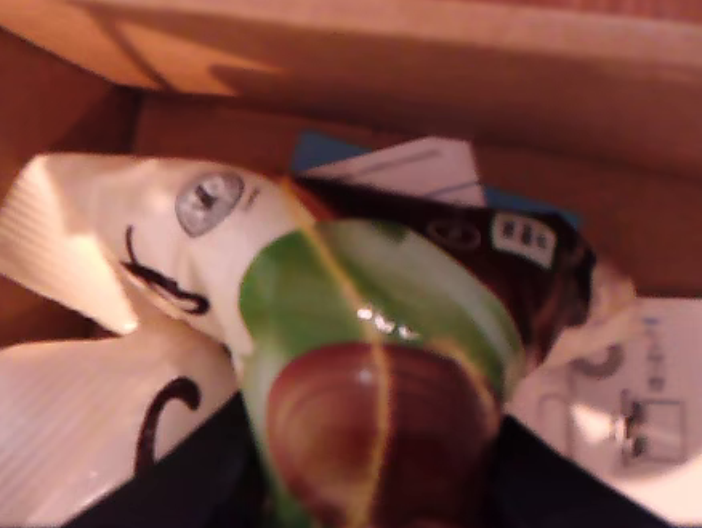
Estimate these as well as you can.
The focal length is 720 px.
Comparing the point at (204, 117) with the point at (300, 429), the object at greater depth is the point at (204, 117).
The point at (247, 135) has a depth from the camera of sixteen centimetres.
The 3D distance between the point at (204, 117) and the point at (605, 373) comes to ten centimetres.
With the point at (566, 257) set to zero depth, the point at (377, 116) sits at three centimetres.
